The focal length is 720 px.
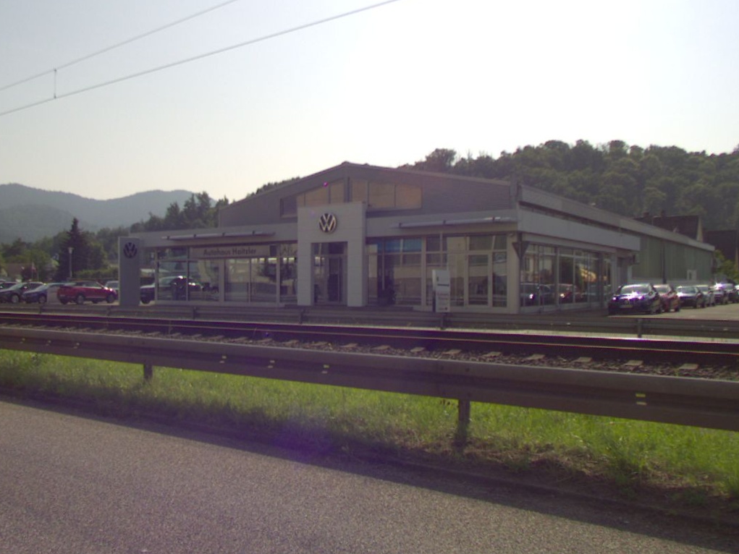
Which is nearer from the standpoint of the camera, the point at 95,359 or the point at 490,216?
the point at 95,359

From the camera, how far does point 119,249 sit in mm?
38022

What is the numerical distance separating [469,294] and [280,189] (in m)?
11.0

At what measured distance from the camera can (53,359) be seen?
10164 mm

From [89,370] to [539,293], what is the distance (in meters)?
25.2

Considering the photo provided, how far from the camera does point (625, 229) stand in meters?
45.5

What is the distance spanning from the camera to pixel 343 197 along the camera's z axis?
33.8 m

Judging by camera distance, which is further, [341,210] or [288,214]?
[288,214]

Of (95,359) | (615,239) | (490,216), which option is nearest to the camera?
(95,359)

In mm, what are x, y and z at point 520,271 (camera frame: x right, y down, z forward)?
(5819, -220, 29276)

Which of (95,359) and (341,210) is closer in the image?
(95,359)

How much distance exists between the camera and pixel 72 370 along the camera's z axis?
30.3 feet

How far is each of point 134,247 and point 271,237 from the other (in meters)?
9.19

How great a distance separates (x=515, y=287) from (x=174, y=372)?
2230 centimetres

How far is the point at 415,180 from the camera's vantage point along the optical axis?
105ft

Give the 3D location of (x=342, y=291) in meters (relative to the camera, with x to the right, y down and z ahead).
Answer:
(-1.28, 0.68, 33.74)

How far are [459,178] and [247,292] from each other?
12.6m

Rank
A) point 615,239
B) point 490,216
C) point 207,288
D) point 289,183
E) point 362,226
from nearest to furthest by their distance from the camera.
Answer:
point 490,216 → point 362,226 → point 289,183 → point 207,288 → point 615,239

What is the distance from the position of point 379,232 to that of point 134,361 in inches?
942

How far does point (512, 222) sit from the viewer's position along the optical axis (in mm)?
28362

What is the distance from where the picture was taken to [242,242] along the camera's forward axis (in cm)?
3554

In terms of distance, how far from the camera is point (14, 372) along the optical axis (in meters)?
8.91

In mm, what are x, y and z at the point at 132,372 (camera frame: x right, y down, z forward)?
(-3000, 1171, 8865)
